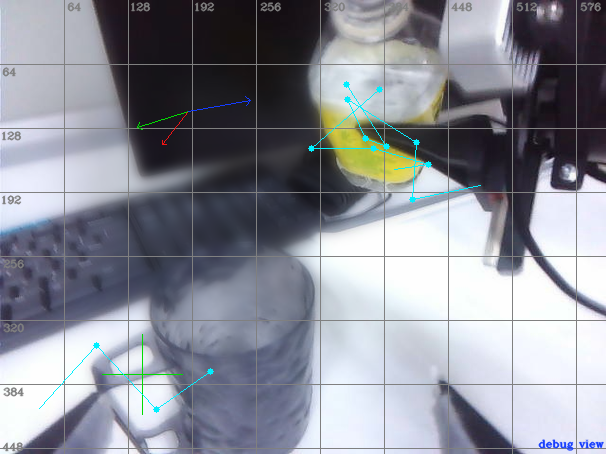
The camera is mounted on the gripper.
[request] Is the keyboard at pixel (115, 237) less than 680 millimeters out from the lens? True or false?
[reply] true
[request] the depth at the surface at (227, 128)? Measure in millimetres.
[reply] ~341 millimeters
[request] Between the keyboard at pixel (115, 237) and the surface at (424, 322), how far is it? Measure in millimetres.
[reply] ~258 millimeters
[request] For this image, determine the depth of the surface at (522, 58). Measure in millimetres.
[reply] ~127 millimeters
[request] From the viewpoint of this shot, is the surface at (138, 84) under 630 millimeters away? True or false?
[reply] true
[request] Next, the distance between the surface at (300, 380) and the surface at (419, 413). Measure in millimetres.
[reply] ~87 millimeters
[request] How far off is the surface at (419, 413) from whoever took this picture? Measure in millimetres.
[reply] ~255 millimeters
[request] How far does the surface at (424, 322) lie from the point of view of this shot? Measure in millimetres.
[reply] ~313 millimeters
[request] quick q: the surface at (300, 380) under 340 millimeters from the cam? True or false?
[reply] true
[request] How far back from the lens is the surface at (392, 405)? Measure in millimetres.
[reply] ~260 millimeters
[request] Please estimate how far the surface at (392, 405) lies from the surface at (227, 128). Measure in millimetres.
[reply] ~233 millimeters
